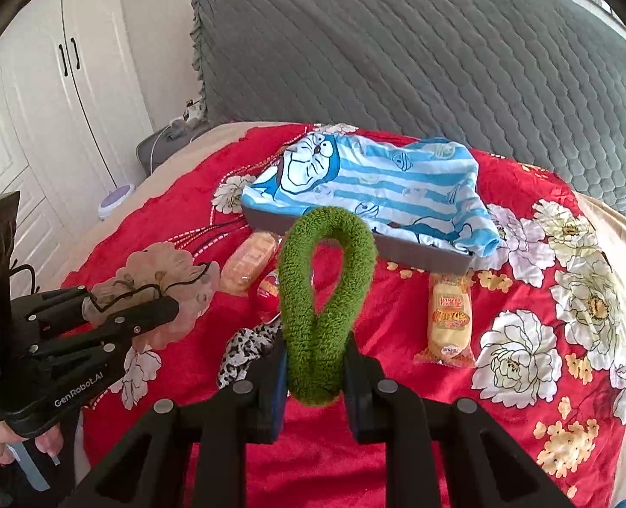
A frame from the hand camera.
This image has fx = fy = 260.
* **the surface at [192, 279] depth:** 17.6 cm
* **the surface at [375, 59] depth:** 50.2 cm
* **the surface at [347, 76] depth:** 56.0 cm
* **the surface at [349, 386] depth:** 7.9 cm
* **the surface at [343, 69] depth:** 55.0 cm
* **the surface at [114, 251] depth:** 34.8 cm
